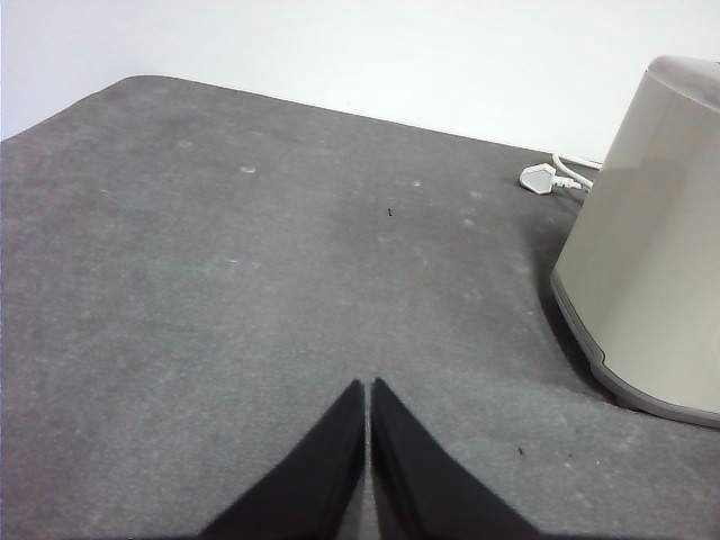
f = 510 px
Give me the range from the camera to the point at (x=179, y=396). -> 263 millimetres
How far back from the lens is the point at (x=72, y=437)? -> 233 millimetres
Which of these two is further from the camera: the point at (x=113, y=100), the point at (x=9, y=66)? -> the point at (x=9, y=66)
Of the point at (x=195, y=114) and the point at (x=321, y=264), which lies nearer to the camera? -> the point at (x=321, y=264)
